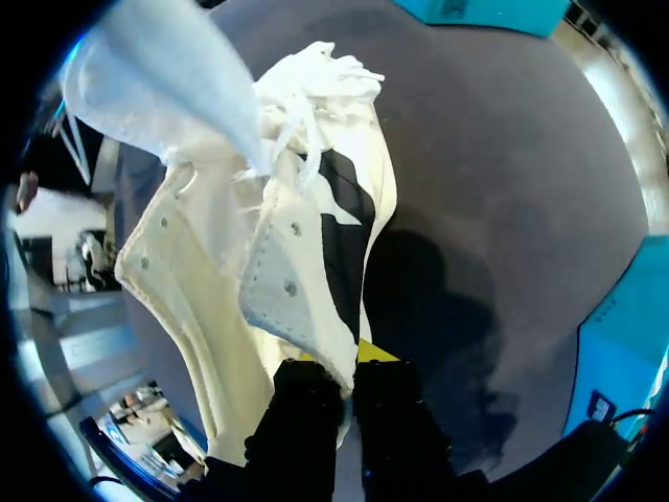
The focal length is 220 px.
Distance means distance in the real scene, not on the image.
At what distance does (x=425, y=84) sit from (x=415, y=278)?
187 millimetres

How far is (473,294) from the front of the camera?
15.8cm

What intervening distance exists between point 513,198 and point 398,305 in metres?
0.140

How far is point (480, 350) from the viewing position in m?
0.157

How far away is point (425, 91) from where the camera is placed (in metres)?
0.157

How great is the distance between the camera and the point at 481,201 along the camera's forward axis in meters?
0.154

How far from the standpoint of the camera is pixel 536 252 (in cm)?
14.5

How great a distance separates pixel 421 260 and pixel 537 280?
0.119 m

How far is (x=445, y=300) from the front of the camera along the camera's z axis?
0.162 metres

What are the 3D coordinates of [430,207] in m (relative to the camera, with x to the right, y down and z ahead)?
(0.064, -0.039, 0.162)

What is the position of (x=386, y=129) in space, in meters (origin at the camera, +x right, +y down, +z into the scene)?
(0.032, -0.110, 0.165)

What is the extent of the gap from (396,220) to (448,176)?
2.31 inches

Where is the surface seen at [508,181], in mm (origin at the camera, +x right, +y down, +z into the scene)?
(140, -67, 148)

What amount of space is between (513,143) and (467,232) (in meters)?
0.108

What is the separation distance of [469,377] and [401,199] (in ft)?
0.562

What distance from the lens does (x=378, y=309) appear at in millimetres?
172

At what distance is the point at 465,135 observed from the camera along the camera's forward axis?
0.503 feet

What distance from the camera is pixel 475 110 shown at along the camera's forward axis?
149 mm
